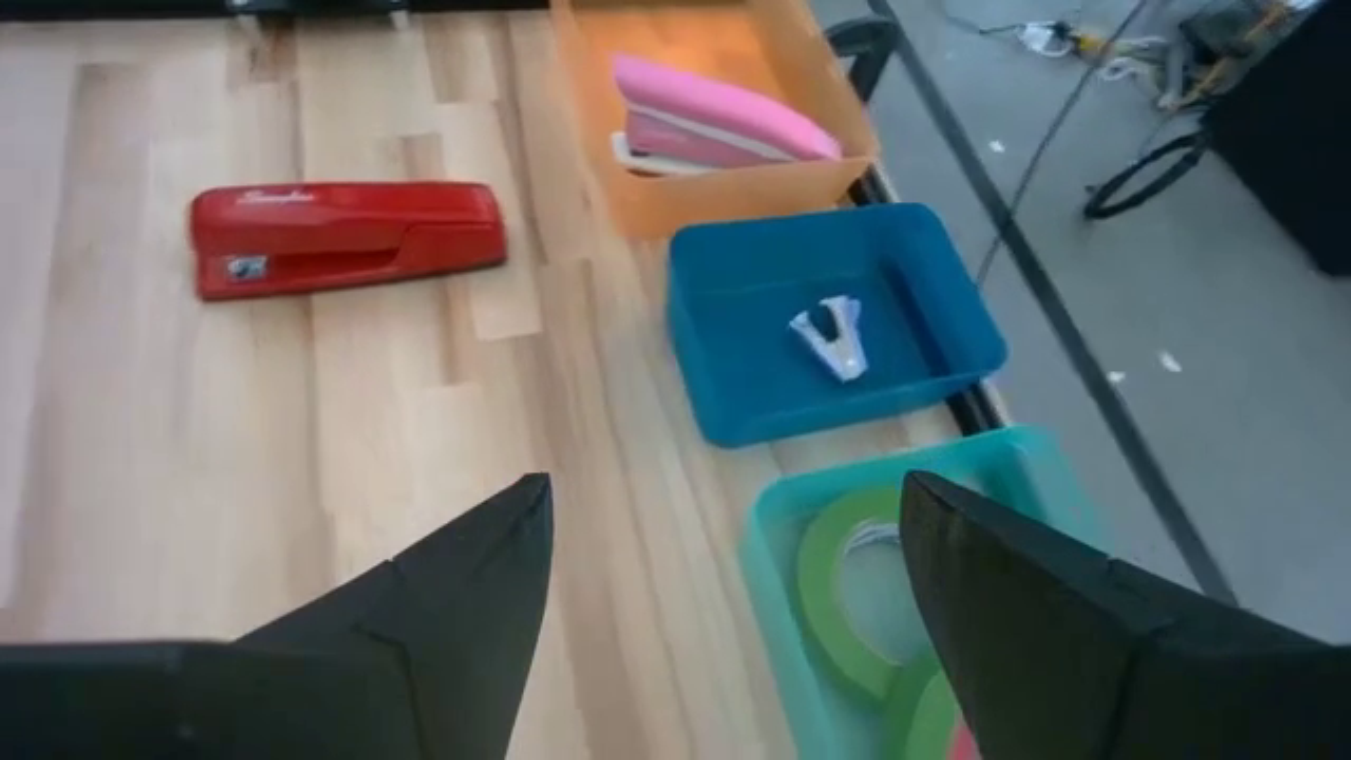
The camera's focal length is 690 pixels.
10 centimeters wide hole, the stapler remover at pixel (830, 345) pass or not yes
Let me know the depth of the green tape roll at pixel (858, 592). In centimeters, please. 38.8 centimeters
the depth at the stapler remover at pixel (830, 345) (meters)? 0.449 meters
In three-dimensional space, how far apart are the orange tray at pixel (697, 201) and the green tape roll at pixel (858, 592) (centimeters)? 26.3 centimeters
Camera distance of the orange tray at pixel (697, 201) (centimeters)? 45.3 centimeters
